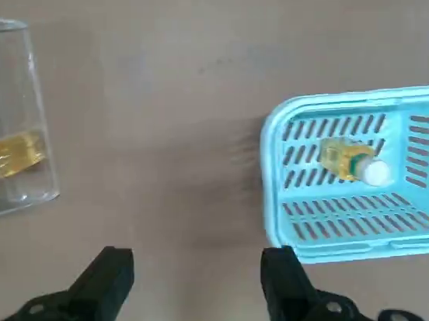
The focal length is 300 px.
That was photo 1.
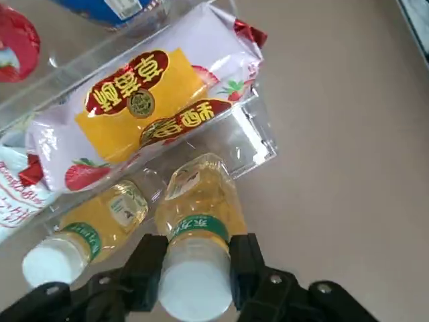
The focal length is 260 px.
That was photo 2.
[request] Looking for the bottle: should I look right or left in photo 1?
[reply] right
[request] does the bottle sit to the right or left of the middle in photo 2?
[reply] left
